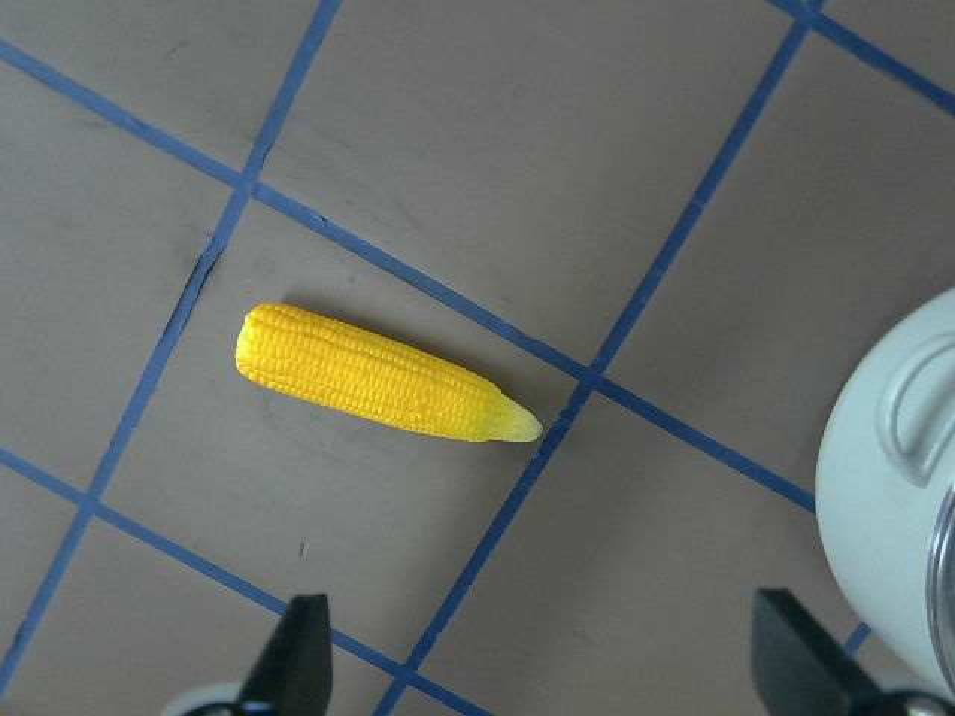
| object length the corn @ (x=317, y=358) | 18.2 cm |
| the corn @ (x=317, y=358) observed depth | 38.6 cm |
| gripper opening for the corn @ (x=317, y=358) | 4.7 cm |
